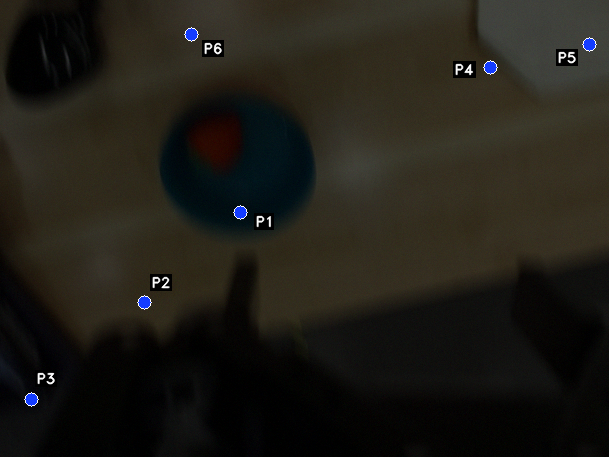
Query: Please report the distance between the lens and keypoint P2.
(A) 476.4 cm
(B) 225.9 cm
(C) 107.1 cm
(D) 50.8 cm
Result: D
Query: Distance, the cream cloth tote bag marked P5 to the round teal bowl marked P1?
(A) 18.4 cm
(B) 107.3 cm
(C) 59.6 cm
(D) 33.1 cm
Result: D
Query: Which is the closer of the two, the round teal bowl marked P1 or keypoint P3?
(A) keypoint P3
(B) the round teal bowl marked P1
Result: B
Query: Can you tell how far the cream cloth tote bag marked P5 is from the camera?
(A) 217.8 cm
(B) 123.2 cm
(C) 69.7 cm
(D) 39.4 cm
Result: D
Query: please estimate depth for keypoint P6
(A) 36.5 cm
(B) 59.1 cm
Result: A
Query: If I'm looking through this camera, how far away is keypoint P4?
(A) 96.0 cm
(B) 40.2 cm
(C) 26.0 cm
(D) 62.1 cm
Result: B
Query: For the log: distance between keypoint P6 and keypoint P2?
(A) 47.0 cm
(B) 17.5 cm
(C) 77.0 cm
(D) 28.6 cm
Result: D
